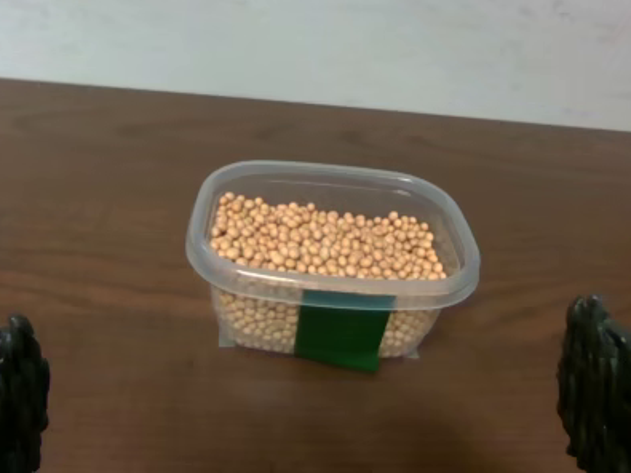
> How much farther forward along the approach axis is the green label than the fingertips, in millimeters? Format: JSON
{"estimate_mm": 148}
> distance left right from fingers to the green label, in millimeters? Format: JSON Use signs: + is right.
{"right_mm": 25}
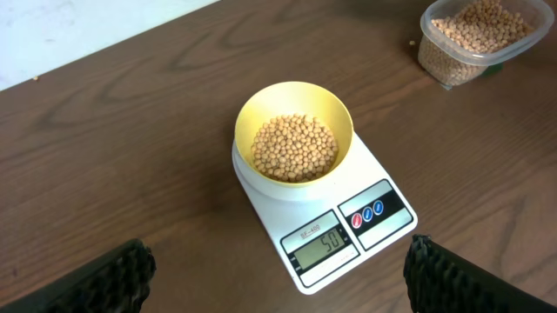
> How much farther forward along the approach axis is the white scale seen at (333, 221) than the fingertips, in millimeters? Format: JSON
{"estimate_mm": 175}
> distance left right from fingers to the white scale, in millimeters? Format: JSON Count right as positive.
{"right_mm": 58}
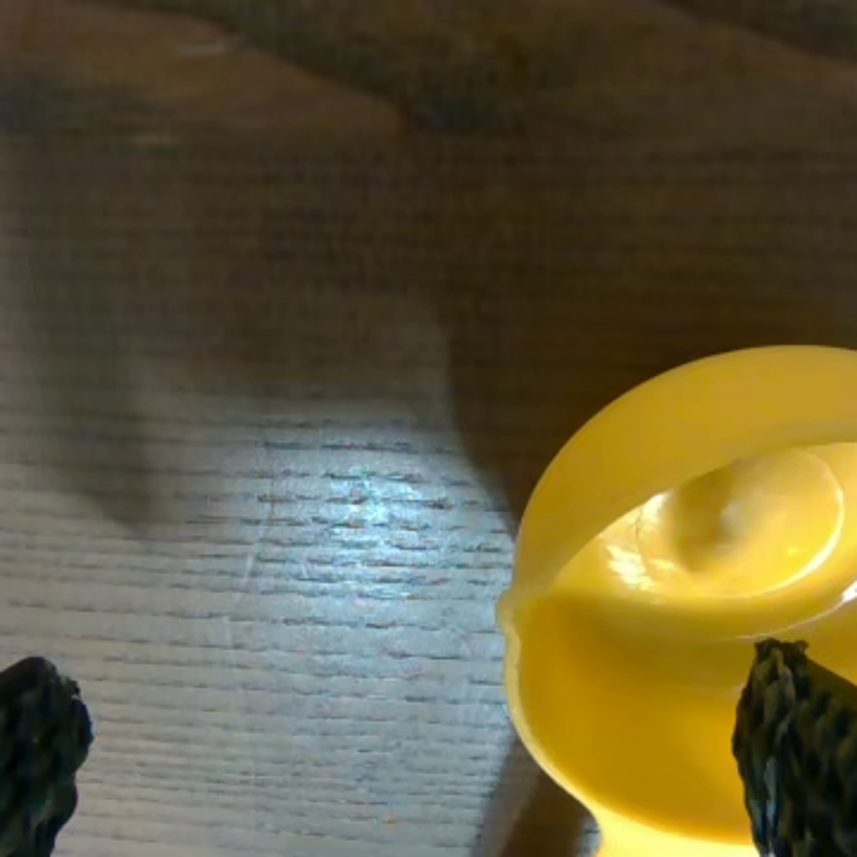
> How much farther forward along the approach axis is the yellow scoop than the fingertips, in millimeters? Format: JSON
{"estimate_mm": 20}
> distance left right from fingers to the yellow scoop, in millimeters? Format: JSON Positive means right.
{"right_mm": 53}
